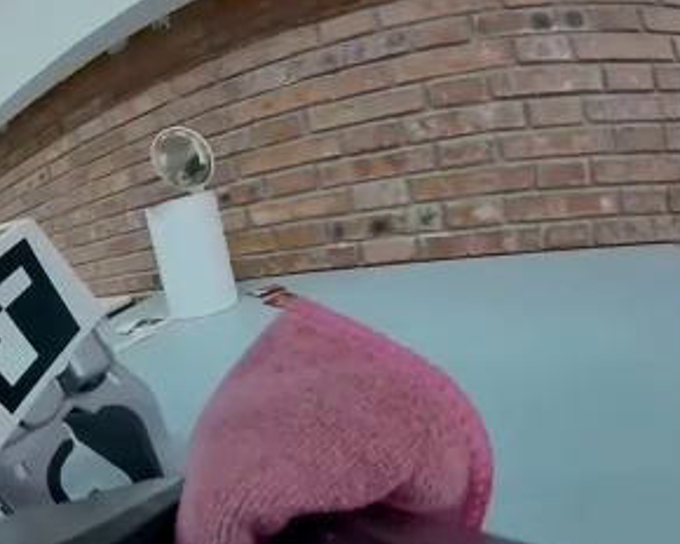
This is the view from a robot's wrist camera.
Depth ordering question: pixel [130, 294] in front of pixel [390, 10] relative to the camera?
no
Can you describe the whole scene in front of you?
A pink cloth is bunched up close to the camera, above a pale blue-grey surface. Behind it stands a white cylinder with a round, shiny object on top, against a brick wall. At the left there is a grey device with a black-and-white square marker.
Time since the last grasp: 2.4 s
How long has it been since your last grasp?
It has been 2.4 s since my last grasp.
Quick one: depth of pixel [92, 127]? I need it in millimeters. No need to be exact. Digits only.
807
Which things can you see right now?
Pink cloth, white cylinder, round shiny object, black-and-white marker, grey device, brick wall
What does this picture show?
It shows a pink cloth up close over a pale surface, with a white cylinder and a brick wall behind it.
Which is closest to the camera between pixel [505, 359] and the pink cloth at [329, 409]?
pink cloth at [329, 409]
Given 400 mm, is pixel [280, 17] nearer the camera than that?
no
